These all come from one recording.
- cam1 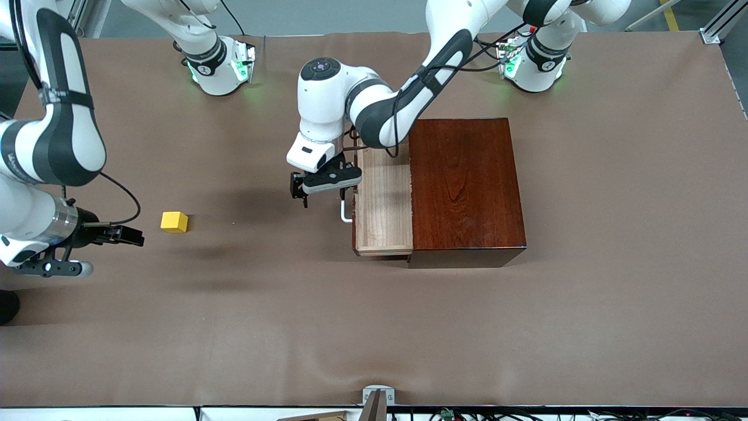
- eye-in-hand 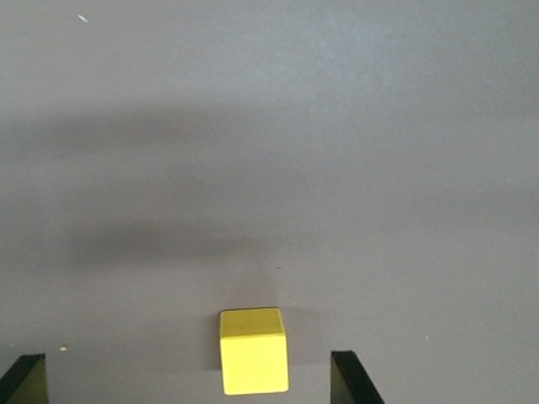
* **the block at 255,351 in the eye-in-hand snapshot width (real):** 5.2 centimeters
